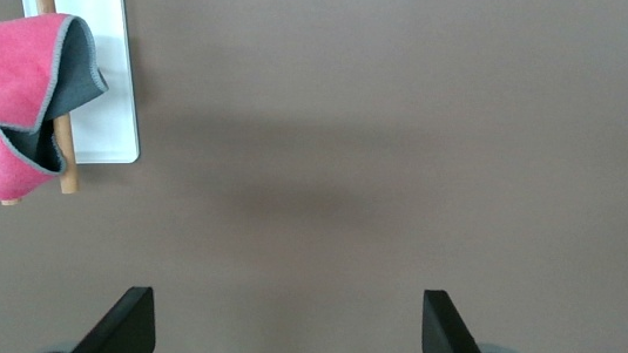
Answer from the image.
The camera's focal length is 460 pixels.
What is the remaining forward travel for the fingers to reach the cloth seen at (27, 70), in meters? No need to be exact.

0.22

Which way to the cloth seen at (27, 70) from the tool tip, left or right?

left

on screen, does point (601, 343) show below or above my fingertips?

below

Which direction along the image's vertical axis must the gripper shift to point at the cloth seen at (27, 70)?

up

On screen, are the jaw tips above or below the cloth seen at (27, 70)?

below

